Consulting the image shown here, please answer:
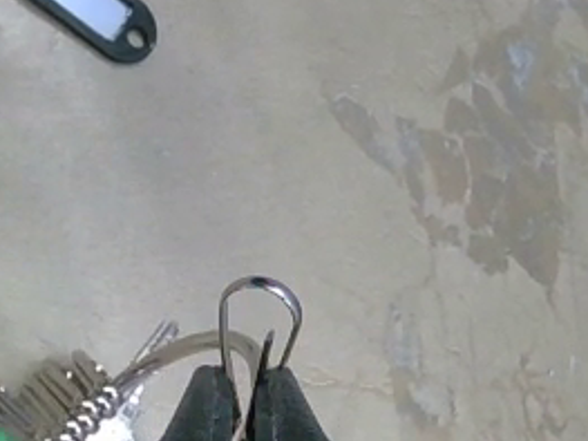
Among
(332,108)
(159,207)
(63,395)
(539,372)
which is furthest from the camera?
(539,372)

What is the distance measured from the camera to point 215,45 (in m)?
0.291

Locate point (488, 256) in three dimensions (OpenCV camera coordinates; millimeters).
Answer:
(72, 14, 333)

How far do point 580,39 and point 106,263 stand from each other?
0.780ft

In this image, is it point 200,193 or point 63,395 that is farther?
point 200,193

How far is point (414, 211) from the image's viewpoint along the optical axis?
319 mm

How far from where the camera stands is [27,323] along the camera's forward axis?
23.9 cm

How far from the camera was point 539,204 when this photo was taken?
1.159ft

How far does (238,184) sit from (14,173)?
7.1 cm

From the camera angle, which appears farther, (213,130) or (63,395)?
(213,130)

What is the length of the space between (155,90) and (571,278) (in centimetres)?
18.3

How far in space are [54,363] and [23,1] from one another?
10.7 cm

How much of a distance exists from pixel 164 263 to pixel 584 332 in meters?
0.180

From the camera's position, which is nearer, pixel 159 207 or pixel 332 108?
pixel 159 207

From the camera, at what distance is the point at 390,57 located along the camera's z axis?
0.329m

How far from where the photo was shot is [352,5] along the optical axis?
0.325 meters

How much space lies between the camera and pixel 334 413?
28.4 centimetres

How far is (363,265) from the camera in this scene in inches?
11.89

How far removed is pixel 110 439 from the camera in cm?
24.2

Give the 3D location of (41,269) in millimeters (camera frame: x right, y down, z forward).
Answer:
(-71, 14, 245)

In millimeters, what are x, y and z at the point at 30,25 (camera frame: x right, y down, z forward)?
(-78, -57, 259)

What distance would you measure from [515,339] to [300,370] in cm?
9.5

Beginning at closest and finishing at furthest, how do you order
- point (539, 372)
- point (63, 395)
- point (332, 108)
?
point (63, 395) < point (332, 108) < point (539, 372)
